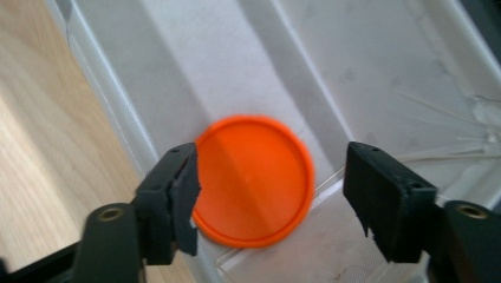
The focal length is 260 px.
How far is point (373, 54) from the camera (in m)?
0.300
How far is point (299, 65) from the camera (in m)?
0.375
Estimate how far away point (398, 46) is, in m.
0.272
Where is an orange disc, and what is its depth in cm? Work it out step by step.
Location: (254, 179)
Edges: (251, 247), (257, 114)
Size in the image = √((257 - 251)² + (247 - 114)²) = 133 px
Actual size ≈ 16.1 cm
Depth = focal length × actual size / size in the image = 260 × 16.1 / 133 = 31.5 cm
